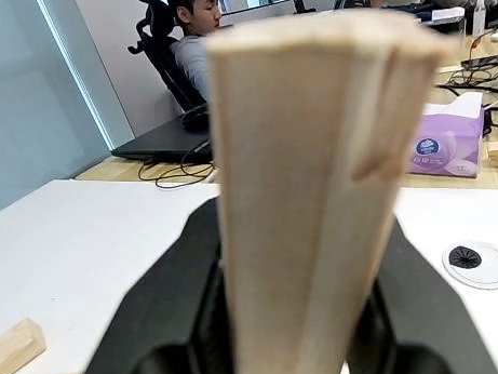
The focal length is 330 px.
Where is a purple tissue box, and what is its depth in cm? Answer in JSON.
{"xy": [447, 144], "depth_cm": 41.5}
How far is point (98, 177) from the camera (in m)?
0.596
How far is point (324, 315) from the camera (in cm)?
6.3
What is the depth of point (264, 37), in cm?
4.3
